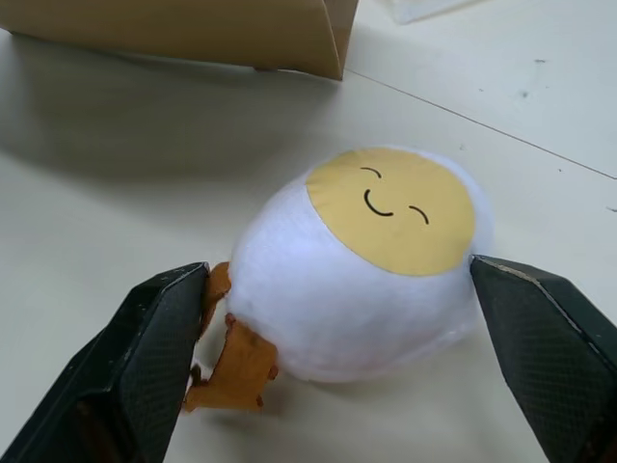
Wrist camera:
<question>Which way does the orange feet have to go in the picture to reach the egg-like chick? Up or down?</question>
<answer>up</answer>
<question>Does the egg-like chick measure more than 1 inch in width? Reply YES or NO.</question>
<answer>YES</answer>
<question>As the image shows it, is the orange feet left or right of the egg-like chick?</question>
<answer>left</answer>
